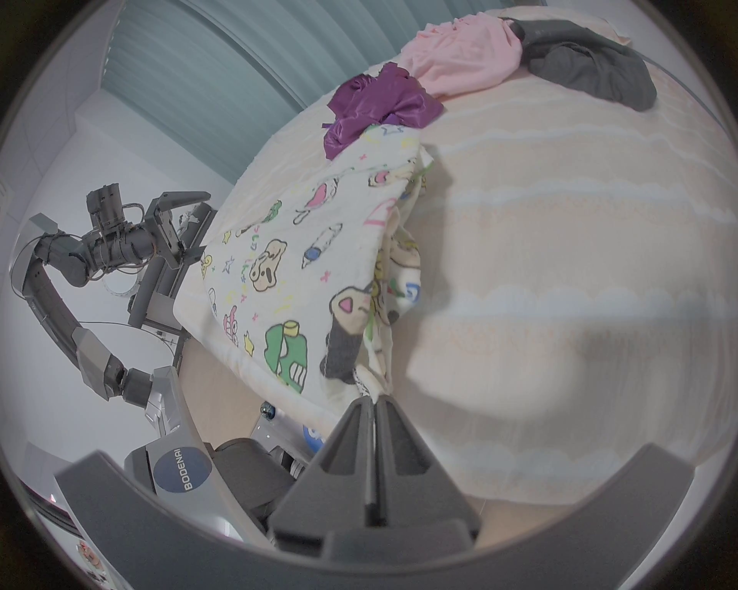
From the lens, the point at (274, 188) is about 38.2 centimetres away.
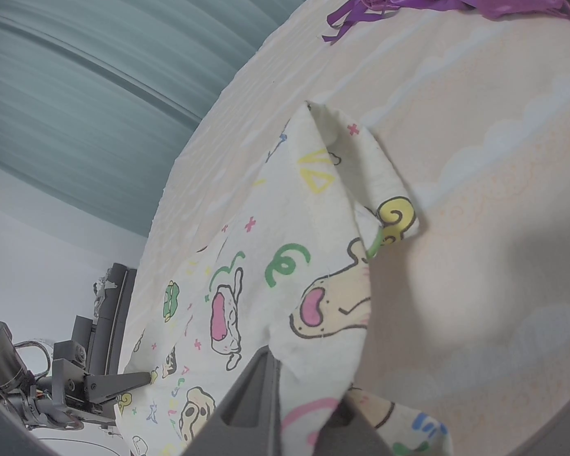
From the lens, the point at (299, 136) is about 9.9 centimetres away.
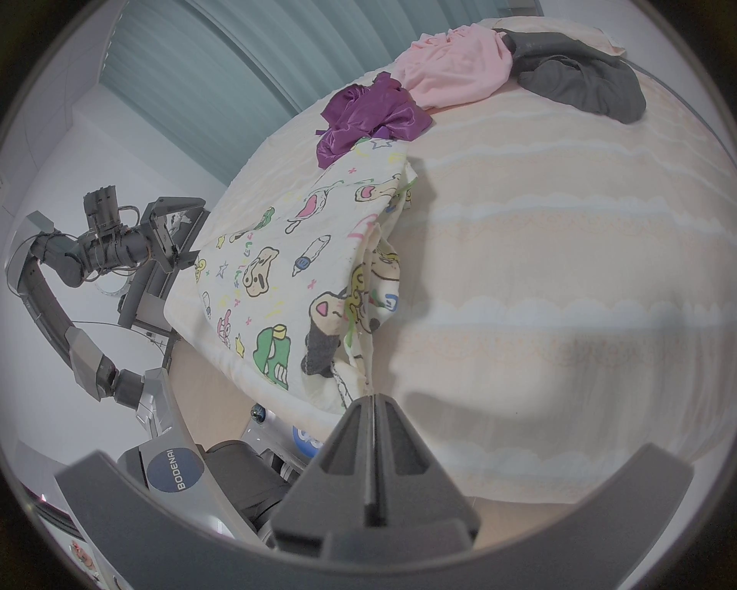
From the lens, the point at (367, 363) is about 9.9 centimetres away.
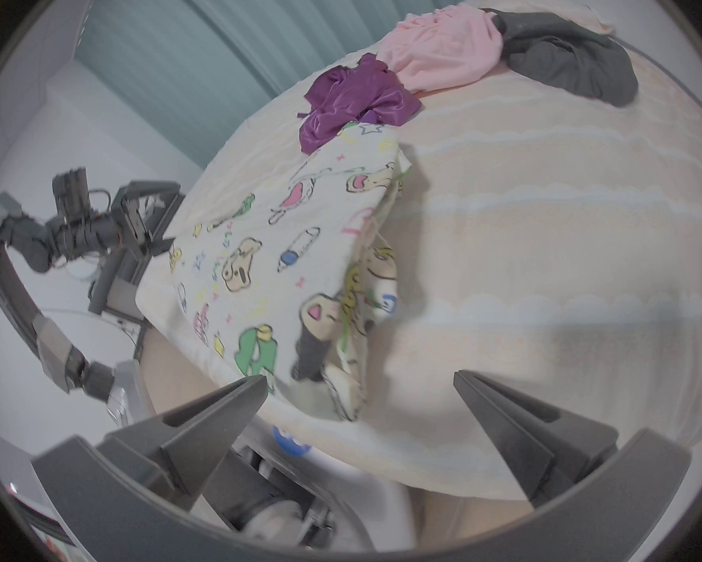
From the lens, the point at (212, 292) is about 17.0 centimetres away.
